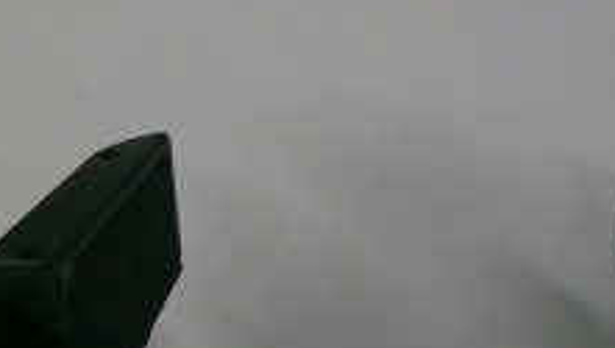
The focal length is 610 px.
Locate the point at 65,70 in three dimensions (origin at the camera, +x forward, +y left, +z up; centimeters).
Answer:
(17.7, 6.9, 3.0)

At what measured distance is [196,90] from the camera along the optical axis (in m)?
0.165

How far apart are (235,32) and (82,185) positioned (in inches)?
4.15

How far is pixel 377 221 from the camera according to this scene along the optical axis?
0.136 meters

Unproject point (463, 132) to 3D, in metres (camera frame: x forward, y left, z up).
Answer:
(0.145, -0.038, 0.010)

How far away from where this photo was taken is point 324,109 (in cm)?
15.5

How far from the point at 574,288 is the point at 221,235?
0.076 meters

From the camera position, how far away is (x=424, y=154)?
14.3 centimetres

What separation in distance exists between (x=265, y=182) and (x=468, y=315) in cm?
5.5

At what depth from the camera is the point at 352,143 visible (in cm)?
14.8

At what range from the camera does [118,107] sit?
6.52 inches

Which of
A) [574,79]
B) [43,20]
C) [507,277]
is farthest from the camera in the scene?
[43,20]

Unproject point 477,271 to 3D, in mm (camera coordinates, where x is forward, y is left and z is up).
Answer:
(126, -36, -20)

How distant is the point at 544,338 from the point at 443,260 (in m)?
0.025

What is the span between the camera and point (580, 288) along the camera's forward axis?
121 millimetres

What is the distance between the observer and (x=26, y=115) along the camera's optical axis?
169 millimetres

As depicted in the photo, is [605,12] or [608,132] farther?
[605,12]

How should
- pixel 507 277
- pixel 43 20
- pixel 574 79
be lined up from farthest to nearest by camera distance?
pixel 43 20 > pixel 574 79 > pixel 507 277

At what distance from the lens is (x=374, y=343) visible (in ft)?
0.398

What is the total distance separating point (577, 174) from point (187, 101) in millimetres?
100

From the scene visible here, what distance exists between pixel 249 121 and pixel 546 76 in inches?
3.05

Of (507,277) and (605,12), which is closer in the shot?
(507,277)
